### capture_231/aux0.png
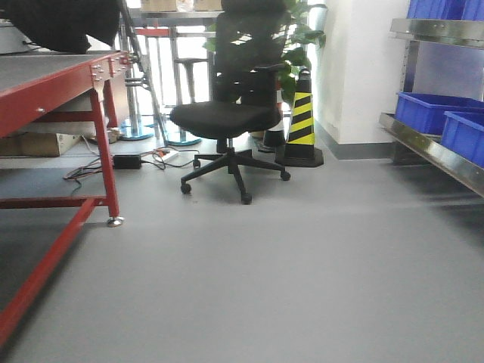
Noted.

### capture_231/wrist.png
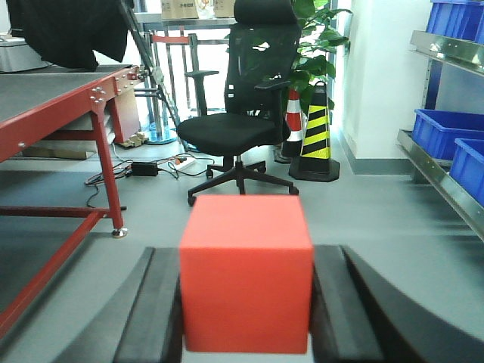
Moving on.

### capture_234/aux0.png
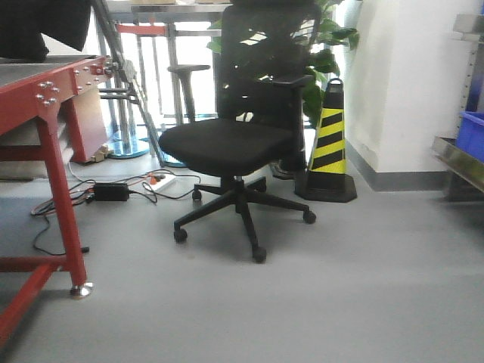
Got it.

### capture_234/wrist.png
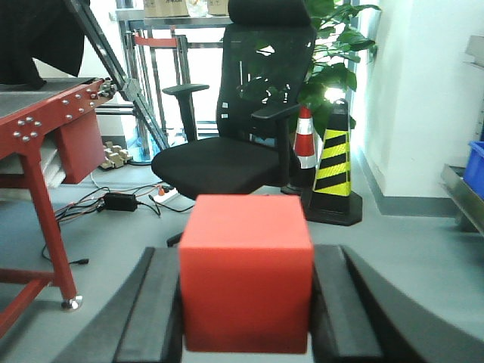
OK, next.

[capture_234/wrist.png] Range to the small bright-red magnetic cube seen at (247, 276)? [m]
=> approx. 0.09 m
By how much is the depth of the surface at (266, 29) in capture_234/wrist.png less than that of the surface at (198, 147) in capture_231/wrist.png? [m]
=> 0.38 m
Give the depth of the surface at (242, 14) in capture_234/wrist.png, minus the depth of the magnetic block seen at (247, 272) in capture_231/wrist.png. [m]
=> 1.50 m
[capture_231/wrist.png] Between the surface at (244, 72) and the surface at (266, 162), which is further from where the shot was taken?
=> the surface at (266, 162)
